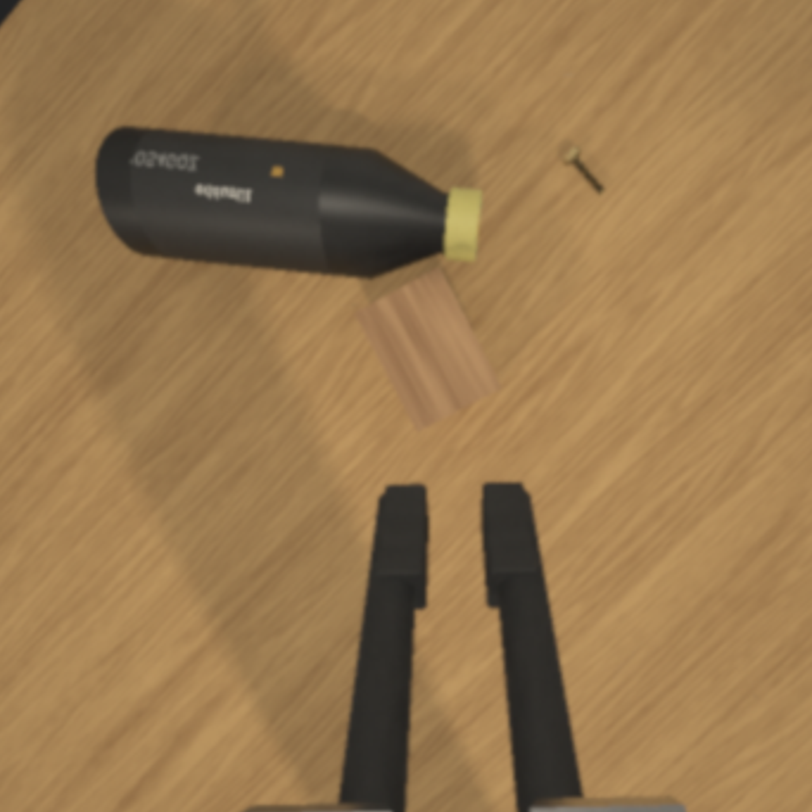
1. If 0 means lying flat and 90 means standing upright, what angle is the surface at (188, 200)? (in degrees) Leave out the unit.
19
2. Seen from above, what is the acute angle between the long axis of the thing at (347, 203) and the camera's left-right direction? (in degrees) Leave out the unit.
6
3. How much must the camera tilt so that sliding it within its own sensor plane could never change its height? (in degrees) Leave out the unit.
9
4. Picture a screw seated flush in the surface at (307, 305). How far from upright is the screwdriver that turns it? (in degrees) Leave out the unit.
0
